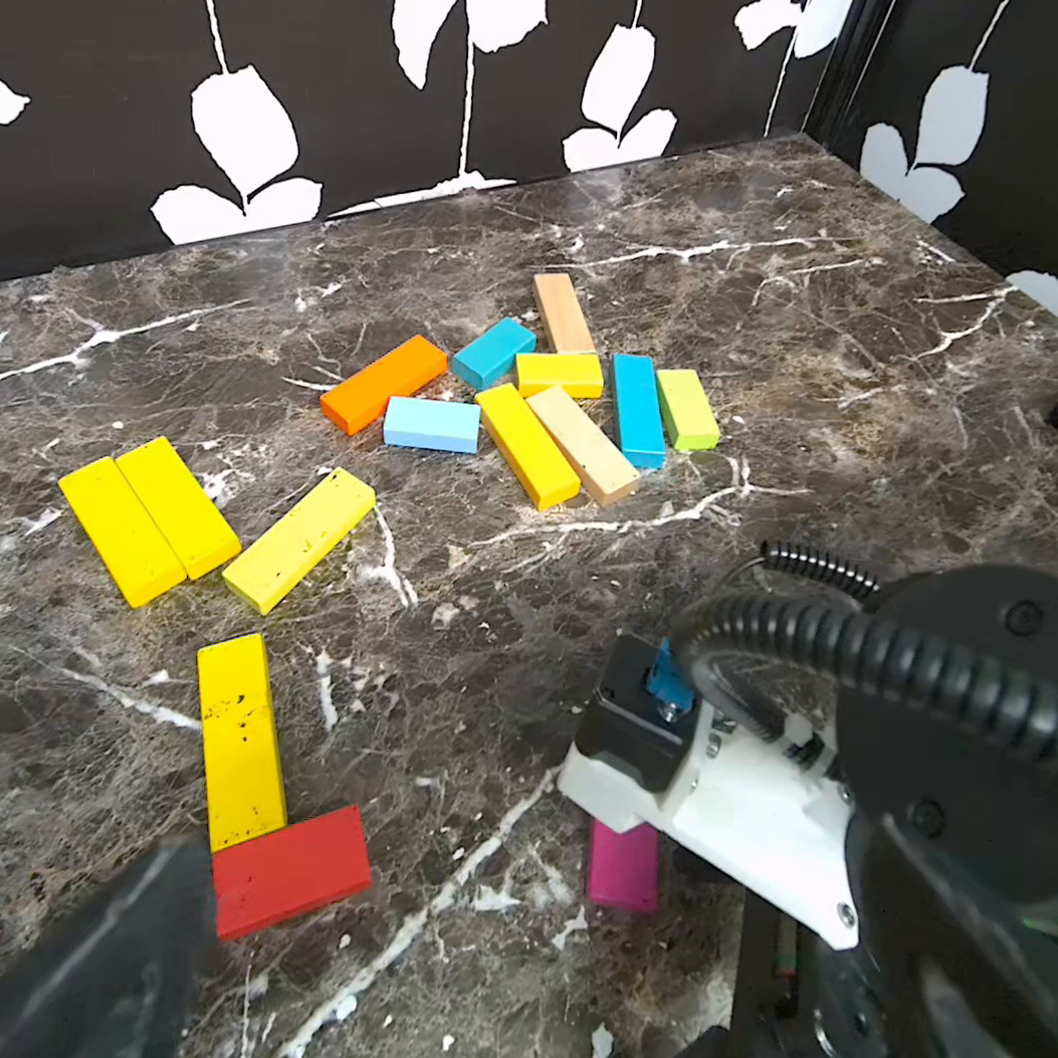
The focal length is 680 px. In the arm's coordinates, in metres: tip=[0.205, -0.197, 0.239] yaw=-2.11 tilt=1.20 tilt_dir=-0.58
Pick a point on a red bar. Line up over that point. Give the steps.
Red bar: pixel (297, 868)
Spot straight below the gripper: (466, 1023)
Offset right in the image ≈ -0.072 m
Offset up in the image ≈ 0.047 m
Image right, in the arm's axes = (cos(yaw), sin(yaw)) = (cos(-2.11), sin(-2.11)) = (-0.513, -0.858)
Image up, in the arm's axes = (-sin(yaw), cos(yaw)) = (0.858, -0.513)
Move = offset right × image right + offset up × image up = -0.072 × (-0.513, -0.858) + 0.047 × (0.858, -0.513) = (0.077, 0.038) m
New position = tip + move = (0.205, -0.197) + (0.077, 0.038) = (0.282, -0.159) m
Length of the move = √(0.077² + 0.038²) = 0.086 m
Lined up to begin with (within 0.02 m)? 0.086 ≥ 0.02, so no
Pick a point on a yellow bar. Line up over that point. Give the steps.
Yellow bar: pixel (332, 508)
Spot straight below the gripper: (466, 1023)
Offset right in the image ≈ -0.091 m
Offset up in the image ≈ 0.222 m
Image right, in the arm's axes = (cos(yaw), sin(yaw)) = (cos(-2.11), sin(-2.11)) = (-0.513, -0.858)
Image up, in the arm's axes = (-sin(yaw), cos(yaw)) = (0.858, -0.513)
Move = offset right × image right + offset up × image up = -0.091 × (-0.513, -0.858) + 0.222 × (0.858, -0.513) = (0.237, -0.036) m
New position = tip + move = (0.205, -0.197) + (0.237, -0.036) = (0.442, -0.233) m
Length of the move = √(0.237² + (-0.036)²) = 0.240 m
Lined up to begin with (within 0.02 m)? 0.240 ≥ 0.02, so no
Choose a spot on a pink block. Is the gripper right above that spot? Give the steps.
Pink block: pixel (619, 852)
Spot straight below the gripper: (466, 1023)
Offset right in the image ≈ 0.062 m
Offset up in the image ≈ 0.054 m
Image right, in the arm's axes = (cos(yaw), sin(yaw)) = (cos(-2.11), sin(-2.11)) = (-0.513, -0.858)
Image up, in the arm's axes = (-sin(yaw), cos(yaw)) = (0.858, -0.513)
Move = offset right × image right + offset up × image up = 0.062 × (-0.513, -0.858) + 0.054 × (0.858, -0.513) = (0.015, -0.081) m
New position = tip + move = (0.205, -0.197) + (0.015, -0.081) = (0.220, -0.278) m
Length of the move = √(0.015² + (-0.081)²) = 0.082 m
Lined up (within 0.02 m)? 0.082 ≥ 0.02, so no
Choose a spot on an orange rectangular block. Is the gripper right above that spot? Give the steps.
Orange rectangular block: pixel (412, 366)
Spot straight below the gripper: (466, 1023)
Offset right in the image ≈ -0.058 m
Offset up in the image ≈ 0.342 m
Image right, in the arm's axes = (cos(yaw), sin(yaw)) = (cos(-2.11), sin(-2.11)) = (-0.513, -0.858)
Image up, in the arm's axes = (-sin(yaw), cos(yaw)) = (0.858, -0.513)
Move = offset right × image right + offset up × image up = -0.058 × (-0.513, -0.858) + 0.342 × (0.858, -0.513) = (0.323, -0.126) m
New position = tip + move = (0.205, -0.197) + (0.323, -0.126) = (0.528, -0.323) m
Length of the move = √(0.323² + (-0.126)²) = 0.347 m
Lined up (within 0.02 m)? 0.347 ≥ 0.02, so no
